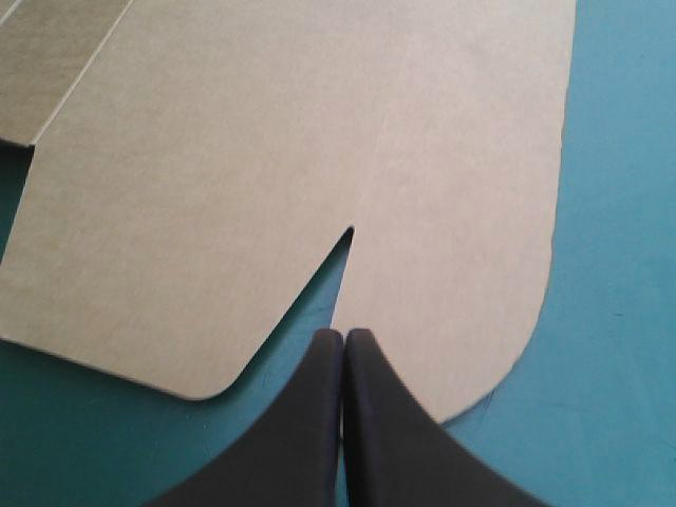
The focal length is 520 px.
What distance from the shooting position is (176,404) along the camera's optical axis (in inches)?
9.17

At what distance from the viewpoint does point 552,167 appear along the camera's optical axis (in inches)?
11.51

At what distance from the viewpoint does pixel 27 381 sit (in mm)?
237

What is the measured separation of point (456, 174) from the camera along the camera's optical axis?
0.29 m

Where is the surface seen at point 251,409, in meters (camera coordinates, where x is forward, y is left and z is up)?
(0.232, 0.038, -0.080)

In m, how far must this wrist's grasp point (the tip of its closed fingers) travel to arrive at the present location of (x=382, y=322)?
0.13

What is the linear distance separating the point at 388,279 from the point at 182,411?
0.11m

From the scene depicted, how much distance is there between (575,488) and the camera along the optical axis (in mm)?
219

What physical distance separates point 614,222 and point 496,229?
63mm

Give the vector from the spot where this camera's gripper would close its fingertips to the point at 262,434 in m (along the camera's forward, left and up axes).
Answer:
(-0.046, 0.012, 0.002)

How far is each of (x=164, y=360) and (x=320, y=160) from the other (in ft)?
0.43

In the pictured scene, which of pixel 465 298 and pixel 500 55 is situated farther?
pixel 500 55

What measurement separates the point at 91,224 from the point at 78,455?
0.11 metres

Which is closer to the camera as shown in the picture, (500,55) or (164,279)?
(164,279)

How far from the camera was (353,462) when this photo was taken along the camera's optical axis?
9.2cm

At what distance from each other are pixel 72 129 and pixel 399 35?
8.11 inches

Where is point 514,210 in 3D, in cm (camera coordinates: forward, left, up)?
(27.9, -9.5, 1.0)

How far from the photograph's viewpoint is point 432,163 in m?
0.29

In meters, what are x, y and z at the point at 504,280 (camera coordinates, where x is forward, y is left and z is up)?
(0.260, -0.083, -0.026)

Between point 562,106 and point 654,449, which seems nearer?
point 654,449

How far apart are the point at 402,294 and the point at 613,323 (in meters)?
0.10

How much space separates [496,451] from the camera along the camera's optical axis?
0.23 m

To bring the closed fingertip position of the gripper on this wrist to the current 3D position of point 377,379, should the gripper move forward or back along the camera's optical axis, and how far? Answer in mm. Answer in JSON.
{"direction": "back", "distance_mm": 28}

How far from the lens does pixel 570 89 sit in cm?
32.0

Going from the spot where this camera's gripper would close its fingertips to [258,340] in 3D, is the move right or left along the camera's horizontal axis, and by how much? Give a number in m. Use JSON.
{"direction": "left", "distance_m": 0.038}
